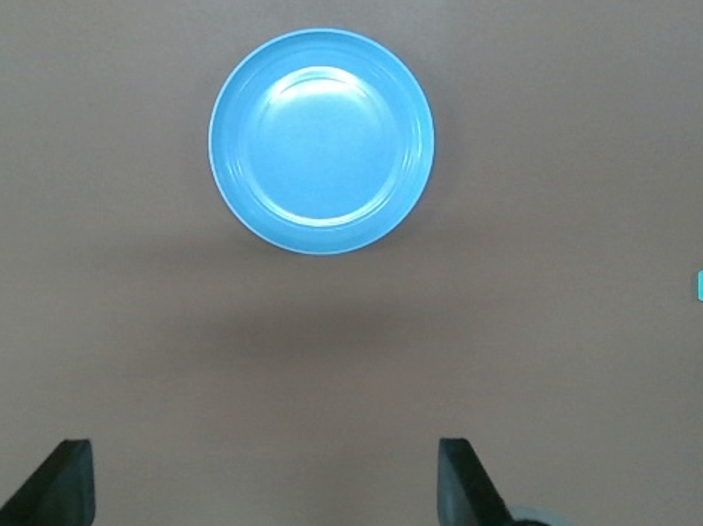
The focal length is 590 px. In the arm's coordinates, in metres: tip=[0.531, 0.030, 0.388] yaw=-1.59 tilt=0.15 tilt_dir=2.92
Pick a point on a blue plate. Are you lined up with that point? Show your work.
Blue plate: at (321, 132)
Going straight down, the gripper lands at: (304, 202)
Gap right in the picture ≈ 0.016 m
Gap up in the picture ≈ 0.062 m
Picture right, in the arm's axes = (cos(yaw), sin(yaw)) = (cos(-1.59), sin(-1.59)) = (-0.019, -1.000)
Picture up, in the arm's axes = (-sin(yaw), cos(yaw)) = (1.000, -0.019)
Move = gap right × picture right + gap up × picture up = 0.016 × (-0.019, -1.000) + 0.062 × (1.000, -0.019) = (0.062, -0.017) m
Goal = tip + move = (0.531, 0.030) + (0.062, -0.017) = (0.593, 0.013) m
Distance to move = √(0.062² + (-0.017)²) = 0.064 m
Lined up (within 0.02 m)? 0.064 ≥ 0.02, so no
